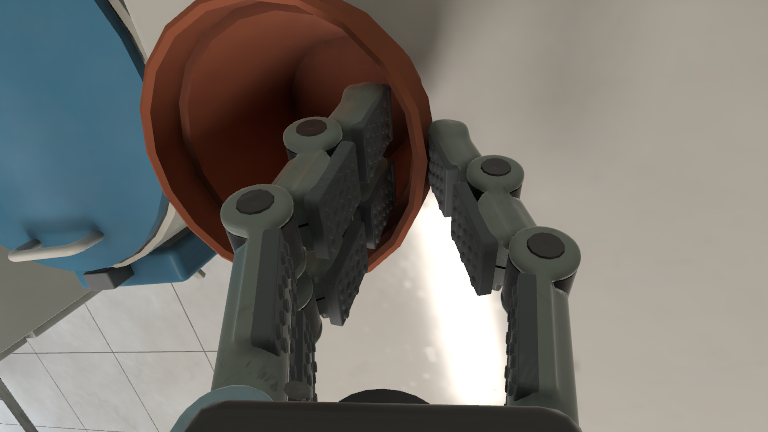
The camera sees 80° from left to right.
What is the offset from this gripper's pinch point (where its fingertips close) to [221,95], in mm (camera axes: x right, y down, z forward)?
(-71, -29, 35)

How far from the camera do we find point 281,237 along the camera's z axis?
0.295 feet

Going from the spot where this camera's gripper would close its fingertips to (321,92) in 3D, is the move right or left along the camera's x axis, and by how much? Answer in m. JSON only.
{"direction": "left", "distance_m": 0.037}

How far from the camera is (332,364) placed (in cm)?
34.2

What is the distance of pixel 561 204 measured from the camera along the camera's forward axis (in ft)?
0.801

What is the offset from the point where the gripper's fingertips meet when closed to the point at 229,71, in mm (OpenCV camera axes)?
(-66, -37, 31)

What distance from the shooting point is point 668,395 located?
277mm

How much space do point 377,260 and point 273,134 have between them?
9.1 cm

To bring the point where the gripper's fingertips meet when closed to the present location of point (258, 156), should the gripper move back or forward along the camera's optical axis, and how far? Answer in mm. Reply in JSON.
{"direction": "forward", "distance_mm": 57}

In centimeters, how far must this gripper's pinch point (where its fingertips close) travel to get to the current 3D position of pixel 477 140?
10.7

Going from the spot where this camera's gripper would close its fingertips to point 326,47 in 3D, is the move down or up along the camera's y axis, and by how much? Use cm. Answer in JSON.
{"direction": "up", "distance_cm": 5.7}

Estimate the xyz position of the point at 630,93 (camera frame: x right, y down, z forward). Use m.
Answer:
(0.114, -0.056, 0.213)

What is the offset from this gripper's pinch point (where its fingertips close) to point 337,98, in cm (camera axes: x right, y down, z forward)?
(-2.9, -3.7, 7.1)

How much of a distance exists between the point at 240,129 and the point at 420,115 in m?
0.095

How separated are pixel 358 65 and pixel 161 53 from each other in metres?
0.087

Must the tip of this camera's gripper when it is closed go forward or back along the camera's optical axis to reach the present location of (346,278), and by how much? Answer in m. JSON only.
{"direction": "back", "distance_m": 0.025}

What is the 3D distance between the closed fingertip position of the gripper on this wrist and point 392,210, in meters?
0.028

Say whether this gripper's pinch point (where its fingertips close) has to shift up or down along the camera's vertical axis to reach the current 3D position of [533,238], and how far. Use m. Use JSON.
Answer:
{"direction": "down", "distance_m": 0.023}

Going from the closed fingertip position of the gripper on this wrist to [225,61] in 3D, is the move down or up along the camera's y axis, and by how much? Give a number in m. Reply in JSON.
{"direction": "up", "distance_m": 0.039}

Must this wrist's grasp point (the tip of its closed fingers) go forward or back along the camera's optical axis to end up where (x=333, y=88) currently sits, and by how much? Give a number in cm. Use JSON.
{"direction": "forward", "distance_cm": 6.9}
